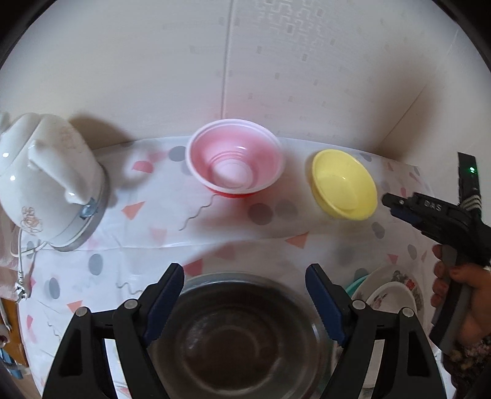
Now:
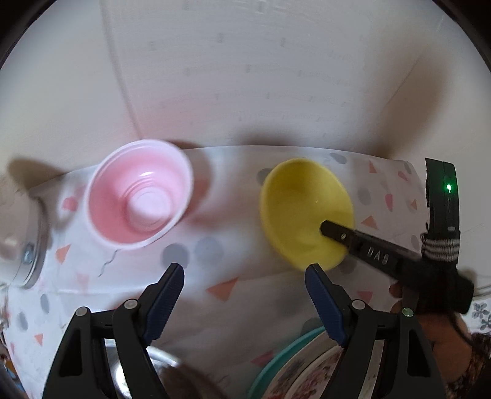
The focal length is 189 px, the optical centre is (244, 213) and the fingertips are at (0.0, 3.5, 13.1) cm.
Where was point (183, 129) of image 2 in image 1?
[258, 119]
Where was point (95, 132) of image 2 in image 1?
[184, 105]
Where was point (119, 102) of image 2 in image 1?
[217, 85]
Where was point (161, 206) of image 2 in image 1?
[244, 175]
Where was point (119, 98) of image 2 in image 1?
[218, 82]
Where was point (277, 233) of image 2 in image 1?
[332, 202]
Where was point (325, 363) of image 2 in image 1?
[380, 295]
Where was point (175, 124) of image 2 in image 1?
[253, 114]
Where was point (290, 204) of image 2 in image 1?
[338, 183]
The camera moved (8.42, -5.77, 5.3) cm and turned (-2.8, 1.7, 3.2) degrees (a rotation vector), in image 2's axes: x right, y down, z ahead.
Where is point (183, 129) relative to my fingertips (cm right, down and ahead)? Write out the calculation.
Match in image 1: (258, 119)
Lens distortion: too large to triangulate
Estimated depth ≈ 21.2 cm
Right of the camera ≈ -7.6 cm
Down from the camera ≈ -10.6 cm
From the fingertips = (right, down, depth) - fingertips = (-7.6, -10.6, 21.2) - (0.0, 3.5, 13.1) = (-7.6, -14.1, 8.1) cm
Between the fingers? no
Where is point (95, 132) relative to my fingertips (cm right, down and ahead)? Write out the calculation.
Match in image 1: (184, 105)
Lens distortion: too large to triangulate
Estimated depth ≈ 16.2 cm
Right of the camera ≈ -18.4 cm
Down from the camera ≈ -10.1 cm
From the fingertips = (right, down, depth) - fingertips = (-18.4, -10.1, 16.2) - (0.0, 3.5, 13.1) = (-18.4, -13.6, 3.1) cm
Between the fingers? no
